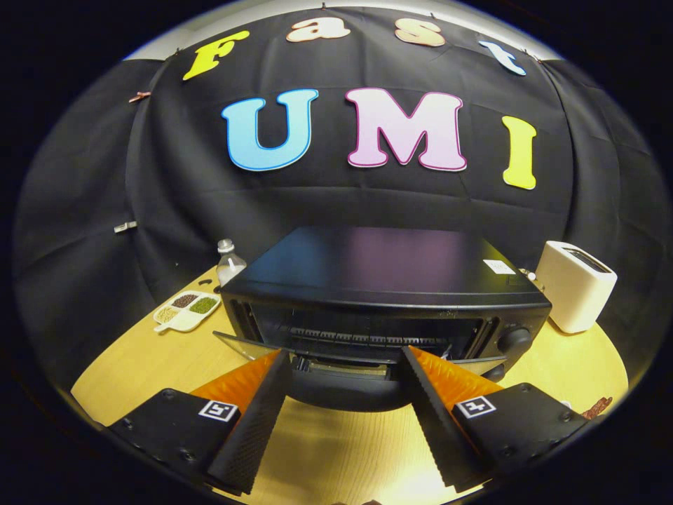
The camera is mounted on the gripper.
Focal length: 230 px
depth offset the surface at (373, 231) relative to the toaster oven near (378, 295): 16.5 centimetres
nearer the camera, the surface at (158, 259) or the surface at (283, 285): The surface at (283, 285)
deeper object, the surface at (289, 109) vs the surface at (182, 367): The surface at (289, 109)
